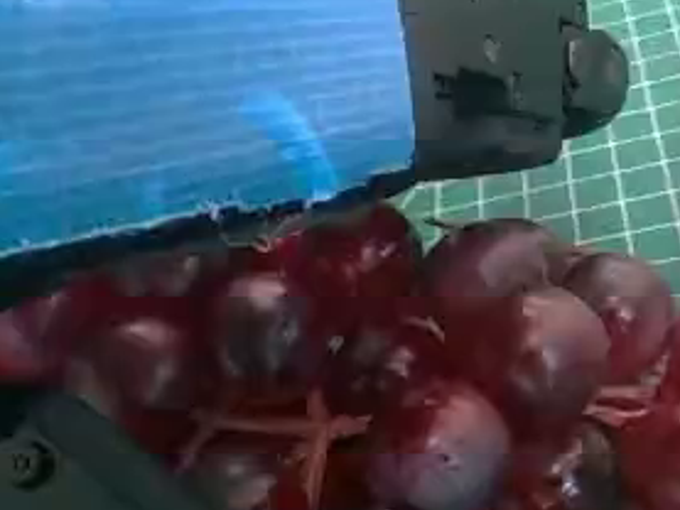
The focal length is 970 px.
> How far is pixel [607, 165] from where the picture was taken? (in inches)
Close to 10.1 in.
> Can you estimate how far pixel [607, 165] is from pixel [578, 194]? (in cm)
1.4 cm
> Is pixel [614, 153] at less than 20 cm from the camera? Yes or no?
no
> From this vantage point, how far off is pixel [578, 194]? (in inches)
Around 9.9 in.
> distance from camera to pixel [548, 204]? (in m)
Looks like 0.251 m.
